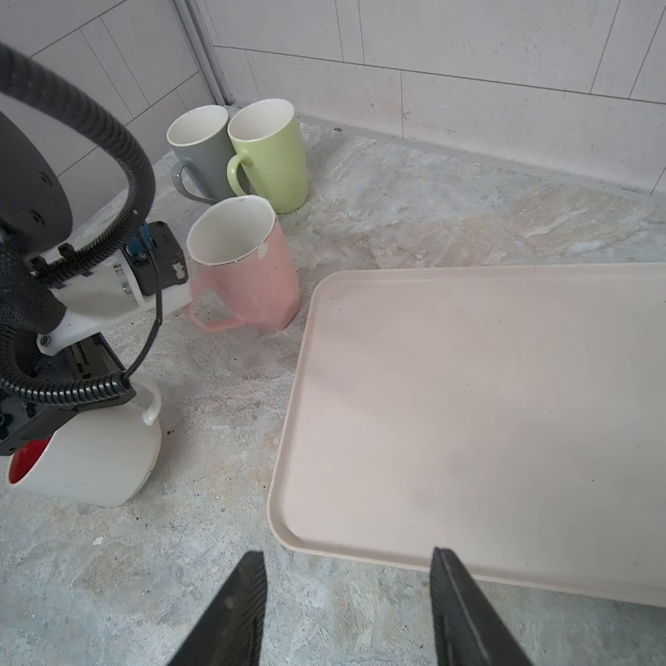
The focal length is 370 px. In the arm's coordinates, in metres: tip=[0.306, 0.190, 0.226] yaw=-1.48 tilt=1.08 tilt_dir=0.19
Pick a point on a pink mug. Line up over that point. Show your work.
Pink mug: at (246, 266)
Spot straight below the gripper: (402, 611)
Error right in the image ≈ -0.113 m
Error up in the image ≈ 0.235 m
Image right, in the arm's axes = (cos(yaw), sin(yaw)) = (cos(-1.48), sin(-1.48)) = (0.091, -0.996)
Image up, in the arm's axes = (-sin(yaw), cos(yaw)) = (0.996, 0.091)
Move = error right × image right + error up × image up = -0.113 × (0.091, -0.996) + 0.235 × (0.996, 0.091) = (0.224, 0.134) m
Goal = tip + move = (0.306, 0.190) + (0.224, 0.134) = (0.530, 0.324) m
Length of the move = √(0.224² + 0.134²) = 0.261 m
Already lined up (within 0.02 m)? 0.261 ≥ 0.02, so no
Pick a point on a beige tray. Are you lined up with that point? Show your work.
Beige tray: at (554, 405)
Spot straight below the gripper: (402, 611)
Error right in the image ≈ 0.142 m
Error up in the image ≈ 0.140 m
Image right, in the arm's axes = (cos(yaw), sin(yaw)) = (cos(-1.48), sin(-1.48)) = (0.091, -0.996)
Image up, in the arm's axes = (-sin(yaw), cos(yaw)) = (0.996, 0.091)
Move = error right × image right + error up × image up = 0.142 × (0.091, -0.996) + 0.140 × (0.996, 0.091) = (0.152, -0.129) m
Goal = tip + move = (0.306, 0.190) + (0.152, -0.129) = (0.458, 0.061) m
Length of the move = √(0.152² + (-0.129)²) = 0.199 m
Lined up (within 0.02 m)? 0.199 ≥ 0.02, so no
